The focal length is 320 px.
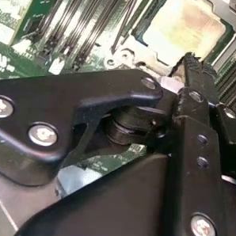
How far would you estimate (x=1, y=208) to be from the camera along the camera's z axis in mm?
68

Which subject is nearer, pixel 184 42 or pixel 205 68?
pixel 205 68

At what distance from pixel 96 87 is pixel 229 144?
0.047 meters

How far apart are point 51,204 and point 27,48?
14.8cm

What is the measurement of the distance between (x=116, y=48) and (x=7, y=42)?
0.072 m

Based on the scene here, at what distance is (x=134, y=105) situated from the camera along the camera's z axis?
10.6 centimetres

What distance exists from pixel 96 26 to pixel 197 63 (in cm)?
7.8

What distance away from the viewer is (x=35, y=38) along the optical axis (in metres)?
0.204

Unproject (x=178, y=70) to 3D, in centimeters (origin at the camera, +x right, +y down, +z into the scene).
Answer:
(3.1, -2.4, 15.6)

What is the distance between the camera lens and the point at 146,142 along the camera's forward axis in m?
0.113

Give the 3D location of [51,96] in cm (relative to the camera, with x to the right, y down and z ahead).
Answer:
(-1.7, -0.6, 8.6)

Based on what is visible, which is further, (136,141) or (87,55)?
(87,55)

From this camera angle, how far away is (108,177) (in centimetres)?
7.6

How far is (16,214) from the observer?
6.8 centimetres

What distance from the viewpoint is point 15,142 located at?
0.227 ft

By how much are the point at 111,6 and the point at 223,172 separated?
0.444 feet

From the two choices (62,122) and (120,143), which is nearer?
(62,122)

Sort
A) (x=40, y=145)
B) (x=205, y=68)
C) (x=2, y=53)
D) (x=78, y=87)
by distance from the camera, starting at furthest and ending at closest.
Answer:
(x=2, y=53), (x=205, y=68), (x=78, y=87), (x=40, y=145)

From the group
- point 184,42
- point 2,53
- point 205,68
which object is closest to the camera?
point 205,68

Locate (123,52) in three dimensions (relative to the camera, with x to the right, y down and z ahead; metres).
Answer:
(0.004, -0.043, 0.208)

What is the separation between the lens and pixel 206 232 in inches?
2.44

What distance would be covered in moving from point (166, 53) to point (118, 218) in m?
0.154

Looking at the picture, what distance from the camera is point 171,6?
18.6 centimetres
